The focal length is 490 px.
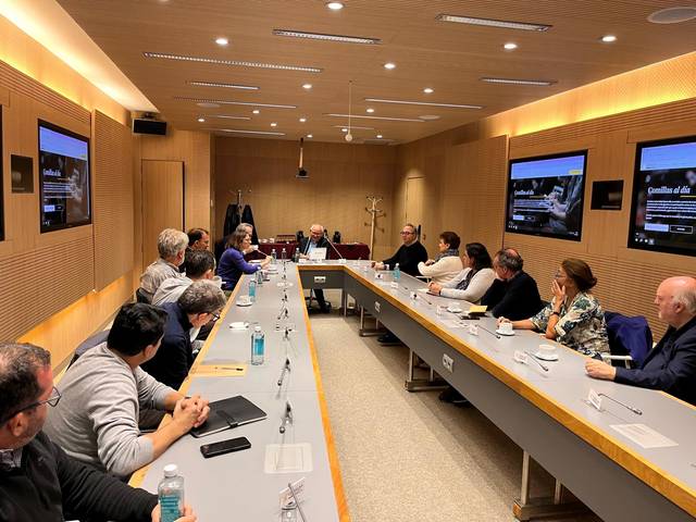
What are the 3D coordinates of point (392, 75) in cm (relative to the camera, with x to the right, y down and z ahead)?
(44, -183, 485)

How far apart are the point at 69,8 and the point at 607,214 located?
4993 mm

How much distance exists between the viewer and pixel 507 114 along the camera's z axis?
23.7ft

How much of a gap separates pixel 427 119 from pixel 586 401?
5.95m

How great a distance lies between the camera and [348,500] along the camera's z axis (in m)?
2.65

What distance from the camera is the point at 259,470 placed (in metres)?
1.59

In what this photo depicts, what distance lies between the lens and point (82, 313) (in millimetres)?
5703

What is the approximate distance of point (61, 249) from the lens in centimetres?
474

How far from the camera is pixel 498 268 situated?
4.02 m

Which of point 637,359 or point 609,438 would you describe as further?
point 637,359

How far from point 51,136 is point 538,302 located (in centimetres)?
449

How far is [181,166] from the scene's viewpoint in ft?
30.5

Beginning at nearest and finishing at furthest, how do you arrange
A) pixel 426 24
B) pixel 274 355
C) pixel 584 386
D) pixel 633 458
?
1. pixel 633 458
2. pixel 584 386
3. pixel 274 355
4. pixel 426 24

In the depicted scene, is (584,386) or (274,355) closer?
(584,386)

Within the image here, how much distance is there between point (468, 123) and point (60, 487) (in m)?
7.78

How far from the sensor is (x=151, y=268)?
3887mm

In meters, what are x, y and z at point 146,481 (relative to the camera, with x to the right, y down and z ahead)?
(-0.63, 0.69, 1.54)

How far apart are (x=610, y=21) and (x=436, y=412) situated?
119 inches

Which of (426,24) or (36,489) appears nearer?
(36,489)

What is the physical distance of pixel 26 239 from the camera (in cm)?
395

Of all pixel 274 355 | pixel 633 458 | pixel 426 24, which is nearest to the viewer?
pixel 633 458

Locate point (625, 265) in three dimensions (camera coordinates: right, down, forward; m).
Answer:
(2.69, 0.05, 4.74)

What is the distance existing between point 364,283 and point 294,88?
2380 millimetres
